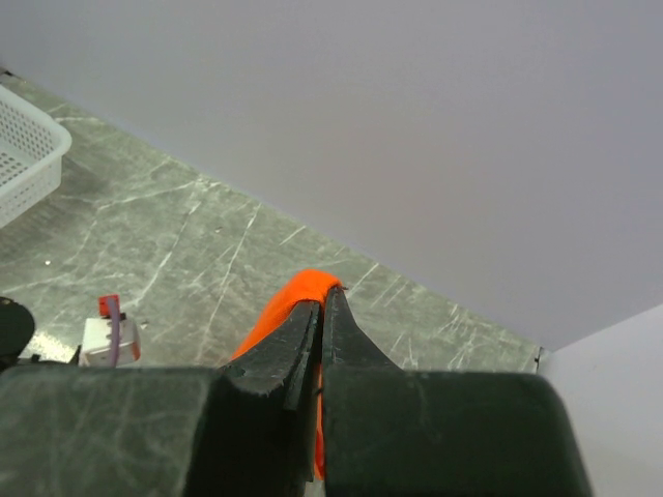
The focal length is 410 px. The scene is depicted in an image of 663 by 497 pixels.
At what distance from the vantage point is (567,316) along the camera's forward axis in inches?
25.97

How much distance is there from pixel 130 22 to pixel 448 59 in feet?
1.491

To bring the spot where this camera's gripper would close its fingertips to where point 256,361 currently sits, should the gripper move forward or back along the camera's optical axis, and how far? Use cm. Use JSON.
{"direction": "back", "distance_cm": 6.8}

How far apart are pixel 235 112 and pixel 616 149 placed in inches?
19.88

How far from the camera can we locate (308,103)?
556mm

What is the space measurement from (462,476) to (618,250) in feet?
2.009

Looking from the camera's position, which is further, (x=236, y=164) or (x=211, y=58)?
(x=236, y=164)

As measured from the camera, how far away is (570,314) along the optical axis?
0.652 metres

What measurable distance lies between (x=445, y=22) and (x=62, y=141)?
554 mm

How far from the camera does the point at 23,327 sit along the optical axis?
0.340m

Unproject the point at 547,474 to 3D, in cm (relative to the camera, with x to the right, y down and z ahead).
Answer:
(1.5, 1.6, 2.9)

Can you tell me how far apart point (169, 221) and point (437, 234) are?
0.446 m

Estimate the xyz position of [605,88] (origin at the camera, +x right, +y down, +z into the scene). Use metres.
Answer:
(0.263, -0.156, 0.398)

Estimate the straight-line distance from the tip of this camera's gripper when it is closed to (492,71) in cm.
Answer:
38.5

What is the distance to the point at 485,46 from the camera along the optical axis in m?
0.414

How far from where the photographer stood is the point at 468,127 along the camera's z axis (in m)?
0.488

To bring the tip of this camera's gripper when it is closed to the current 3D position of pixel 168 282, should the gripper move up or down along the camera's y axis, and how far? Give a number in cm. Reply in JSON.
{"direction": "down", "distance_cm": 3.8}

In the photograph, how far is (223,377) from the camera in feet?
0.120

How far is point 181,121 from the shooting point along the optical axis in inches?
27.11

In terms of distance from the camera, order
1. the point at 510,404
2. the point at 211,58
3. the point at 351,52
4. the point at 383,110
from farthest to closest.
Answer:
the point at 211,58 → the point at 383,110 → the point at 351,52 → the point at 510,404

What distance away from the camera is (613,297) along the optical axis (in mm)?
590

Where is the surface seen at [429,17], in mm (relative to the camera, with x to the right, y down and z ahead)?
(92, -235, 414)

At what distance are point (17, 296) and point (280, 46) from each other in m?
0.504

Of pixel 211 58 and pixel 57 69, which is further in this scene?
pixel 57 69

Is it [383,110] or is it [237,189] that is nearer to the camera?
[383,110]

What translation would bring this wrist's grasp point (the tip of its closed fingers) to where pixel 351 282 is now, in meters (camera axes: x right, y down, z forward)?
(0.027, 0.044, 0.564)

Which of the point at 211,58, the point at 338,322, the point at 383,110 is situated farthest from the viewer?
the point at 211,58
